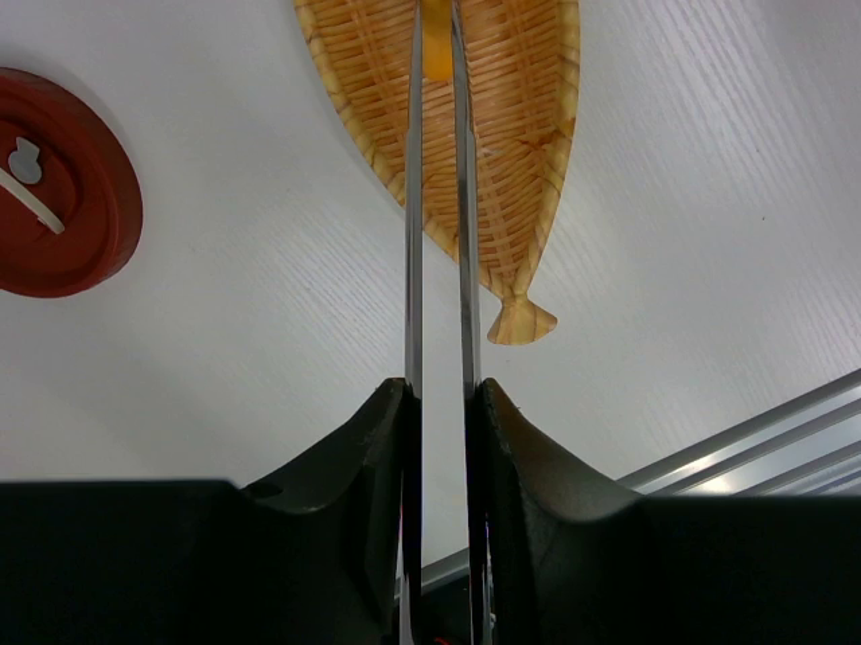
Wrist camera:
The red lid, left or right of the fingertips, and how much? Round it. Say it as you would aloud.
=> left by eighteen centimetres
The orange woven leaf-shaped tray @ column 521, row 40, left or right of the fingertips, and how much? Round it. Say it as you would aloud.
=> right by three centimetres
Along the approach vector, what's the offset from the TCP to the orange woven leaf-shaped tray? Round it. Say it as you would aloud.
=> fifteen centimetres
How far does the hand have to reach forward to get level with the red lid? Round it. Say it as you would aloud.
=> fourteen centimetres
